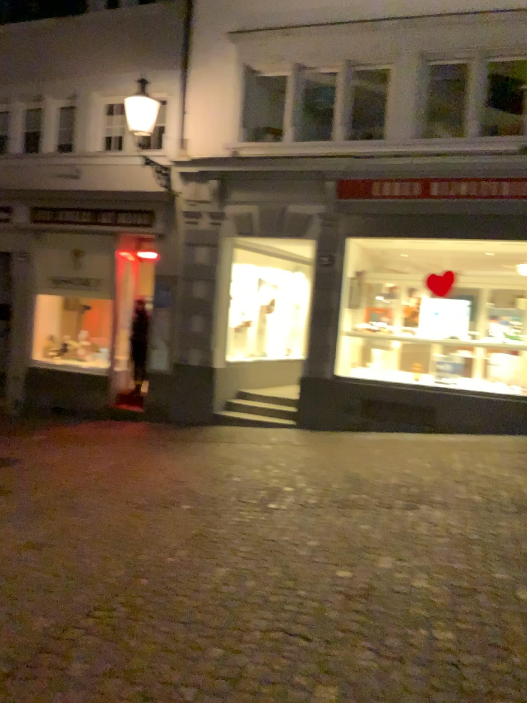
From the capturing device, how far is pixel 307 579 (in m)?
3.29

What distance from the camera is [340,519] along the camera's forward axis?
14.3 ft

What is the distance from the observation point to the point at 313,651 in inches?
99.6

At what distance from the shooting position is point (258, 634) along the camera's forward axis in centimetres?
269

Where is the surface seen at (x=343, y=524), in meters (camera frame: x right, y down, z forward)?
(0.58, 1.30, 4.23)

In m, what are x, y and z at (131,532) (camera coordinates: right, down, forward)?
(-0.92, 1.33, 4.13)

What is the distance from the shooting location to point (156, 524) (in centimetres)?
427

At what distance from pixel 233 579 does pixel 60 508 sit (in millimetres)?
1966

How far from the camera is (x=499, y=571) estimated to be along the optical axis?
11.1 feet

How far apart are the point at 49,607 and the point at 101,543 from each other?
0.90 meters

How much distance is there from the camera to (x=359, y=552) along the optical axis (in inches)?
146

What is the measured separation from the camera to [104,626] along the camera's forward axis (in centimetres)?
281

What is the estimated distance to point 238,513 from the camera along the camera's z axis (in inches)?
175

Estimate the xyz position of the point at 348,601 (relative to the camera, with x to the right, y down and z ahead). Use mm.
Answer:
(442, 1320, 3010)
